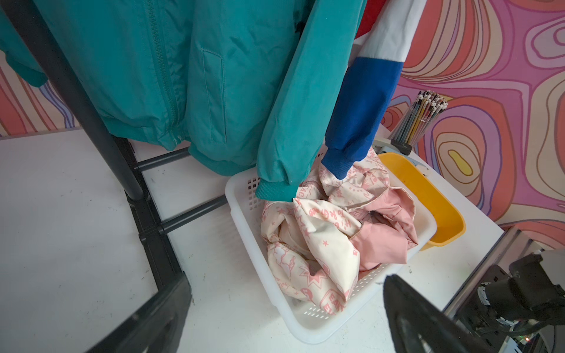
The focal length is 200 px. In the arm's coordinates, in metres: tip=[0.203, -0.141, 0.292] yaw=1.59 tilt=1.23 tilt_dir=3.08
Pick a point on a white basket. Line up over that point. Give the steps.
White basket: pixel (310, 324)
Spot straight below the gripper: (242, 344)
Offset right in the image ≈ 0.076 m
Offset up in the image ≈ 0.012 m
Image right, in the arm's axes = (cos(yaw), sin(yaw)) = (cos(1.59), sin(1.59)) = (-0.019, 1.000)
Image up, in the arm's axes = (-sin(yaw), cos(yaw)) = (-1.000, -0.019)
Move = offset right × image right + offset up × image up = 0.076 × (-0.019, 1.000) + 0.012 × (-1.000, -0.019) = (-0.013, 0.076) m
New position = tip + move = (0.203, -0.141) + (-0.013, 0.076) = (0.190, -0.065) m
Distance to move = √((-0.013)² + 0.076²) = 0.077 m
Lined up before moving (within 0.02 m)? 0.077 ≥ 0.02, so no
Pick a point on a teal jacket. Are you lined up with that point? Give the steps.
Teal jacket: pixel (209, 72)
Spot straight below the gripper: (242, 344)
Offset right in the image ≈ -0.082 m
Offset up in the image ≈ 0.195 m
Image right, in the arm's axes = (cos(yaw), sin(yaw)) = (cos(1.59), sin(1.59)) = (-0.019, 1.000)
Image up, in the arm's axes = (-sin(yaw), cos(yaw)) = (-1.000, -0.019)
Move = offset right × image right + offset up × image up = -0.082 × (-0.019, 1.000) + 0.195 × (-1.000, -0.019) = (-0.193, -0.086) m
New position = tip + move = (0.203, -0.141) + (-0.193, -0.086) = (0.010, -0.227) m
Distance to move = √((-0.193)² + (-0.086)²) = 0.211 m
Lined up (within 0.02 m)? 0.211 ≥ 0.02, so no
